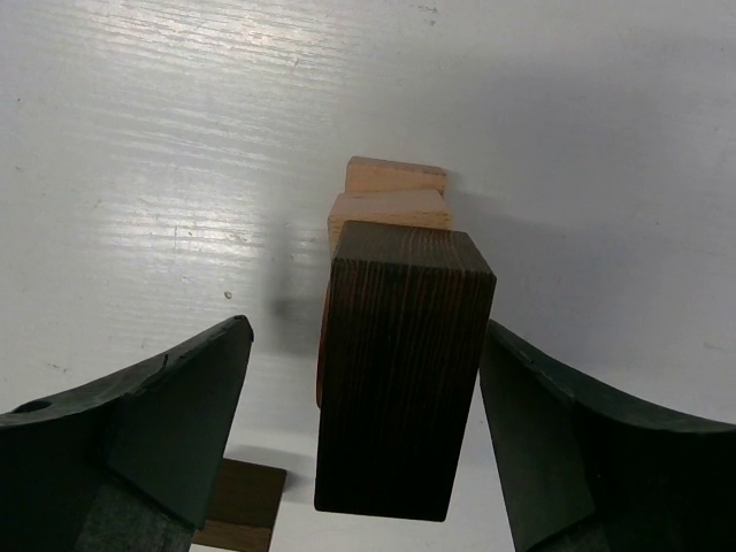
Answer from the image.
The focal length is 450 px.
distant one of the point at x=577, y=225, the half-built block tower at pixel x=403, y=369: point at x=577, y=225
the point at x=595, y=237 observed depth (cm): 15
depth at the point at x=450, y=487 (cm): 10
